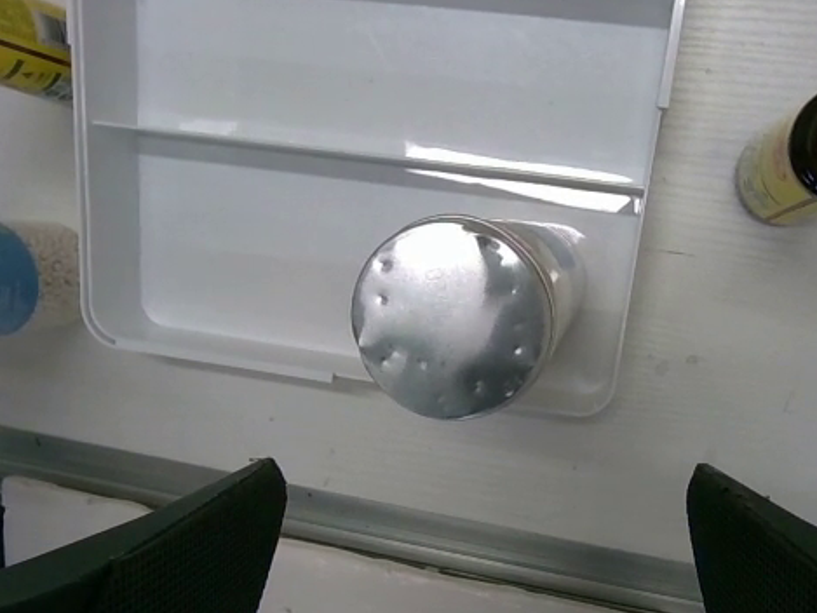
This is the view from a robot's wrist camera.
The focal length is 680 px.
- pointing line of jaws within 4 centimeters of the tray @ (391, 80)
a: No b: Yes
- a
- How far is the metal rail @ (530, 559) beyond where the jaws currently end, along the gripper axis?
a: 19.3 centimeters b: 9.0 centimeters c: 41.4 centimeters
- b
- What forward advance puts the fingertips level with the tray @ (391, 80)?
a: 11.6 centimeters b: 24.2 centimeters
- b
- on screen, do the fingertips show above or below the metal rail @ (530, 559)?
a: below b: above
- b
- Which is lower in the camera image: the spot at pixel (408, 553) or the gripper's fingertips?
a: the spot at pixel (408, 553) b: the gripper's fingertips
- a
